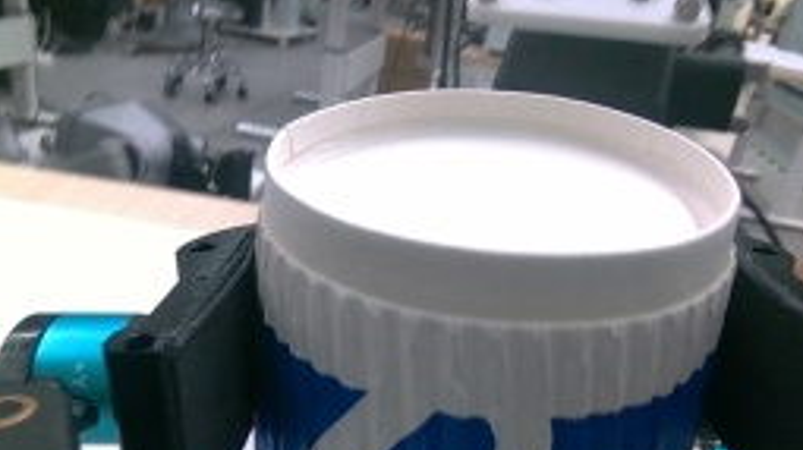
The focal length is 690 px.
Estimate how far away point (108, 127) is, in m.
1.807
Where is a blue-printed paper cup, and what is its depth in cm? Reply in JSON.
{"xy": [499, 225], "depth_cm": 8.0}
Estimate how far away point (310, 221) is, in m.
0.073
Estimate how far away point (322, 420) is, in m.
0.077
